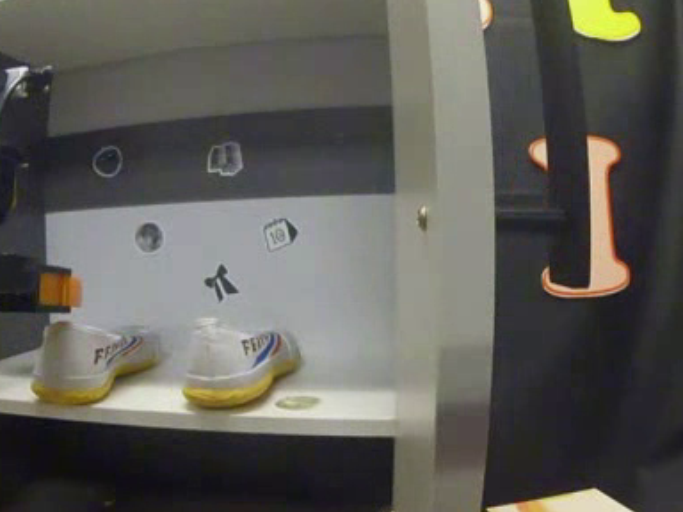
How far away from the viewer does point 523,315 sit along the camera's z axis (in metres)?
0.944

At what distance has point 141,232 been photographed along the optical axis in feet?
2.299

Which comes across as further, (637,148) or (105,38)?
(637,148)

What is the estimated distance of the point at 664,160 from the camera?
2.997 feet

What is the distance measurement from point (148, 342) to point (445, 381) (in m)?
0.487

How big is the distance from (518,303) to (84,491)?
0.753m

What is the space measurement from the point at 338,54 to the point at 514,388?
68.1 cm

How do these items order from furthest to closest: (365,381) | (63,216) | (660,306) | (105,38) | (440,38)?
(660,306)
(63,216)
(105,38)
(365,381)
(440,38)

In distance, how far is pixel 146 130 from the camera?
702mm

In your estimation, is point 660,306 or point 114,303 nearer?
point 114,303

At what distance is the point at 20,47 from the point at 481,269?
0.696 meters

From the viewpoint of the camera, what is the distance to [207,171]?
0.693 meters

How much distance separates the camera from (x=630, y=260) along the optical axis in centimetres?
91.5

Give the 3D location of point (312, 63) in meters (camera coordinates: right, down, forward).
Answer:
(-0.035, -0.278, 0.681)

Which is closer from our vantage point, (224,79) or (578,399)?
(224,79)

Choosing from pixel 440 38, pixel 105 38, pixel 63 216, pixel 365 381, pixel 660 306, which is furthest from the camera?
pixel 660 306

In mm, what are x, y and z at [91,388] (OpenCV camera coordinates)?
(-213, 123, 438)

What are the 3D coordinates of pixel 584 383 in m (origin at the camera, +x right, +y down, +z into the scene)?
(0.432, 0.242, 0.916)

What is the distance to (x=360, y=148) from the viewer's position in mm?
675

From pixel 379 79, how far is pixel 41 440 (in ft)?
2.193

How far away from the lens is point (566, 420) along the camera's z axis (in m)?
0.918

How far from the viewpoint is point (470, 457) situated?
14.1cm

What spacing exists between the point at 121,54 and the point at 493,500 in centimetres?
103.2
